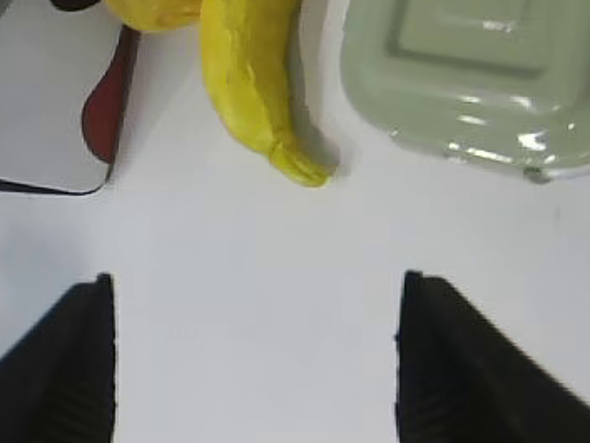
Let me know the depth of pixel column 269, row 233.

Approximately 36.6 centimetres.

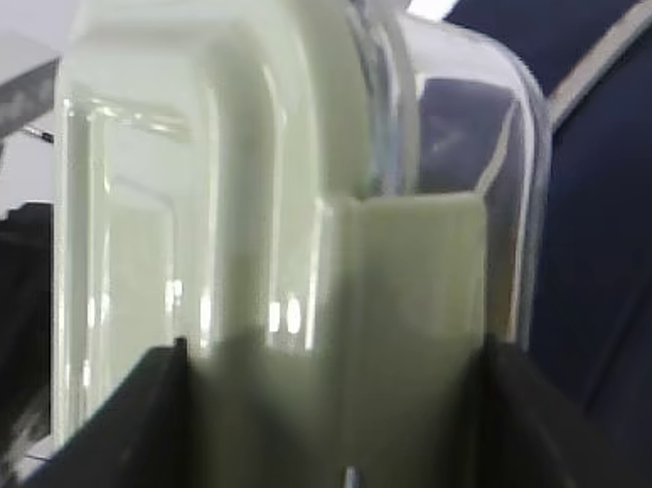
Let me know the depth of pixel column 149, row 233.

Approximately 12.5 centimetres.

